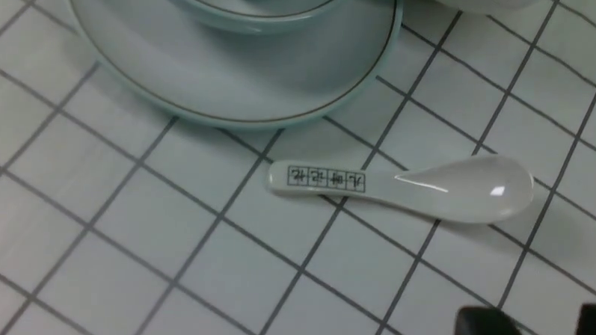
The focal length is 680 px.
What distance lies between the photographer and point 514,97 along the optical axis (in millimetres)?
384

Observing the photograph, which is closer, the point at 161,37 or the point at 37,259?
the point at 37,259

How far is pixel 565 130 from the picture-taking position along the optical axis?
1.257 ft

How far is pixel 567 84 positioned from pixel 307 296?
20.1cm

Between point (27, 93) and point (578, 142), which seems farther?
point (578, 142)

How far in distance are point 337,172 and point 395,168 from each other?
0.035m

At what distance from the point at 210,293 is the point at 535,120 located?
8.08 inches

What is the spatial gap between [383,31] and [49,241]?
0.197m

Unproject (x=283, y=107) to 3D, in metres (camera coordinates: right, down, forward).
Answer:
(-0.007, -0.030, 0.338)

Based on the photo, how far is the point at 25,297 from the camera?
0.959 ft

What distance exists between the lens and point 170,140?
0.331 metres

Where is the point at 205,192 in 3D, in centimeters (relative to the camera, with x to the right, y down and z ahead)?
(-4.5, 1.2, 32.5)

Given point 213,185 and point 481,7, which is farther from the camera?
point 481,7

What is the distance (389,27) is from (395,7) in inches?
0.47

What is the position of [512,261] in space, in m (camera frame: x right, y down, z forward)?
(0.110, 0.048, 0.347)

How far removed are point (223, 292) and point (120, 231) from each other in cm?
5.5

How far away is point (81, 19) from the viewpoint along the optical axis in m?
0.330

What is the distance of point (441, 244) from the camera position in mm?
342

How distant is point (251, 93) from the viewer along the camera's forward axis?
339 millimetres

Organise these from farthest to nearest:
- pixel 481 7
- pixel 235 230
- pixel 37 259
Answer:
1. pixel 481 7
2. pixel 235 230
3. pixel 37 259

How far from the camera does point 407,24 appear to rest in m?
0.386

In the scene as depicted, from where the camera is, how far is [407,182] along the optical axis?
13.46 inches

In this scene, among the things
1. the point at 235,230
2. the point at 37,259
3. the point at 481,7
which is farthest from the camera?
the point at 481,7
